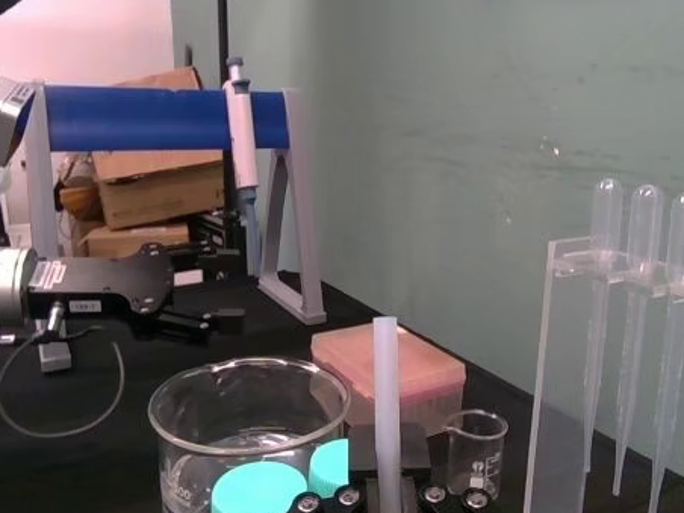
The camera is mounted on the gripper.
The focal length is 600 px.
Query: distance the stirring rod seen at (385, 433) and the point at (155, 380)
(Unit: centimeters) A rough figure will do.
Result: About 45 cm
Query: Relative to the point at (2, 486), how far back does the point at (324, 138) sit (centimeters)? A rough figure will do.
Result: About 101 cm
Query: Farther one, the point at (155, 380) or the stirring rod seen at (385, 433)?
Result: The point at (155, 380)
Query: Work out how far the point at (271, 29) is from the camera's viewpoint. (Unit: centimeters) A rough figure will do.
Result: About 161 cm
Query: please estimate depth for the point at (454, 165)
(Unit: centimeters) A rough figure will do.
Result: About 101 cm
